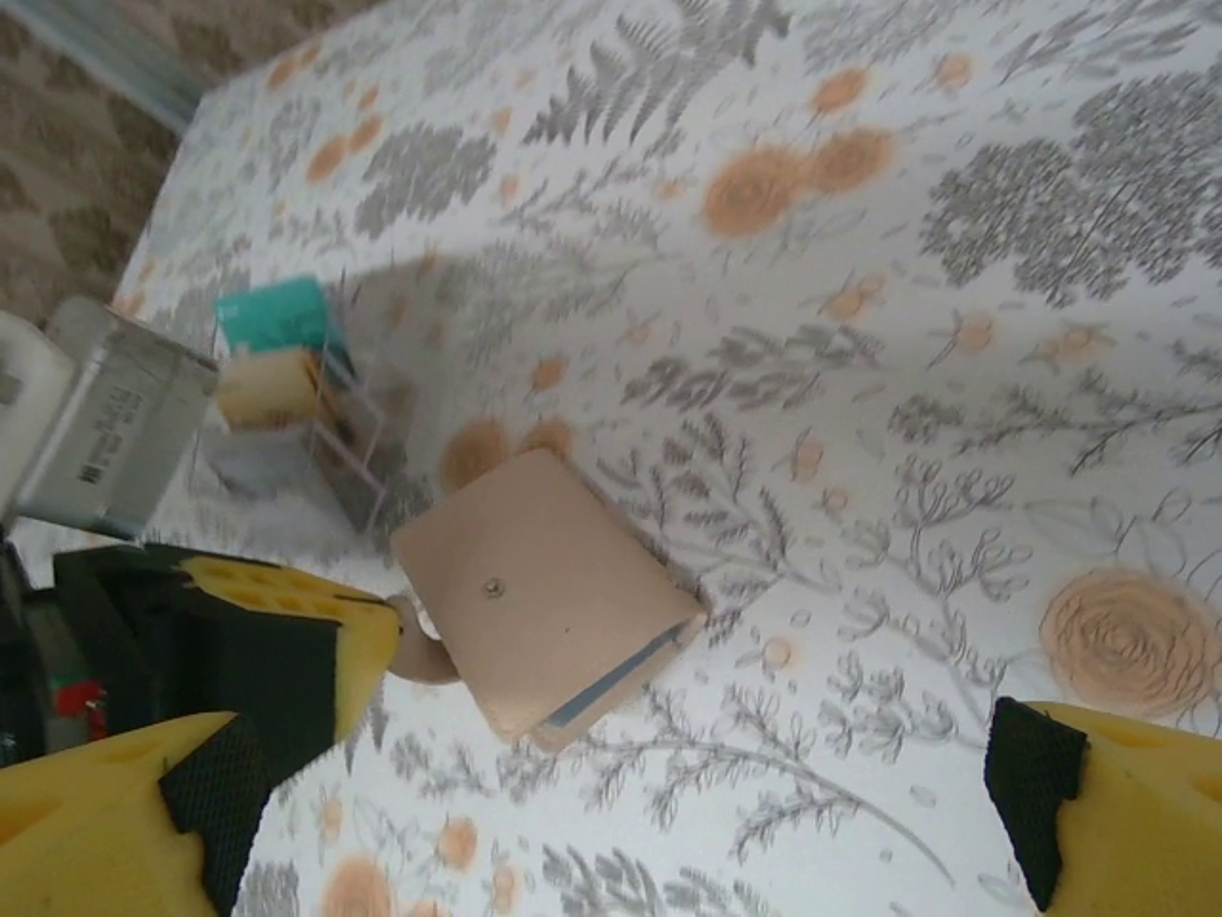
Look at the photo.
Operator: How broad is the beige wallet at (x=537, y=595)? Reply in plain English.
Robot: I'd put it at 8.8 centimetres.
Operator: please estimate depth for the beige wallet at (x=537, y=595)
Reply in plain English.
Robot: I'd estimate 26.6 centimetres.
